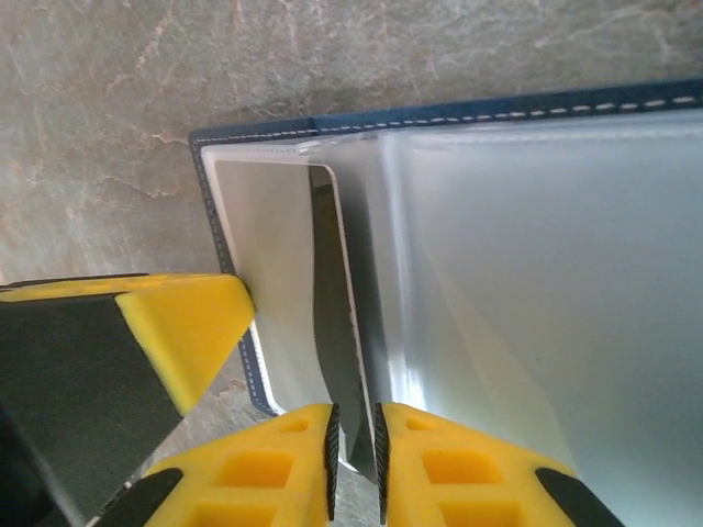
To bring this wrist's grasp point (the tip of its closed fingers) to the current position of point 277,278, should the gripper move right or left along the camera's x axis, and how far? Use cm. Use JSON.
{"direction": "left", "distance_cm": 2.3}

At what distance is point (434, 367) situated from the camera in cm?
10.3

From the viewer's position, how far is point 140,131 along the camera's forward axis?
0.159 metres

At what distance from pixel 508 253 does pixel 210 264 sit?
11.3cm

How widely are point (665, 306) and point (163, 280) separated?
0.394 feet

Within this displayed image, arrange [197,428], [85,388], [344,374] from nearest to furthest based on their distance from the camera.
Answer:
1. [85,388]
2. [344,374]
3. [197,428]

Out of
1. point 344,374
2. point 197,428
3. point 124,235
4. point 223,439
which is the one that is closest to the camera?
point 223,439

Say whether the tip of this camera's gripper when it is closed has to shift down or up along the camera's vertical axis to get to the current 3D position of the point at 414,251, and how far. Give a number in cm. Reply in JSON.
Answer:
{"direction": "up", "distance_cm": 3.7}

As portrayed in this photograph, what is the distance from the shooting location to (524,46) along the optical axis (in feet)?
0.231

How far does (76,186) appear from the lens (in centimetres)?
22.0

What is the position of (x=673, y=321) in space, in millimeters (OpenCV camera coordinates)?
(50, 10, 67)

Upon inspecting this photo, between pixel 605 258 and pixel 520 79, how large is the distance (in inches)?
1.31

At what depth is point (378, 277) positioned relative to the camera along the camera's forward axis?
102 millimetres

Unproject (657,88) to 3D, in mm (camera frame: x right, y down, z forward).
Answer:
(43, -25, 61)

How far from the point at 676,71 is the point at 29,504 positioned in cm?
15.7

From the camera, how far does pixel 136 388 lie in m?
0.103

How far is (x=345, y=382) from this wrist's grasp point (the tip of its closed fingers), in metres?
0.026

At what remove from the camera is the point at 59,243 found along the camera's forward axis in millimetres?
271

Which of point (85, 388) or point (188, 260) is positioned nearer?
point (85, 388)

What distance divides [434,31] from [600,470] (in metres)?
0.091

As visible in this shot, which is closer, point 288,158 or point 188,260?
point 288,158

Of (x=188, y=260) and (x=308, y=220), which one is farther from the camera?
(x=188, y=260)

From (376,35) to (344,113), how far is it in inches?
0.70

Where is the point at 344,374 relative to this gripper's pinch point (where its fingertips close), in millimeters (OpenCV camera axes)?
(-4, -4, 25)

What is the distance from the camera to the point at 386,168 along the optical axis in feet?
0.303

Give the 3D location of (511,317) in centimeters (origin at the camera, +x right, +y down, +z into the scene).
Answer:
(3.1, 1.2, 8.5)

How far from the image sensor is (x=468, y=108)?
79mm
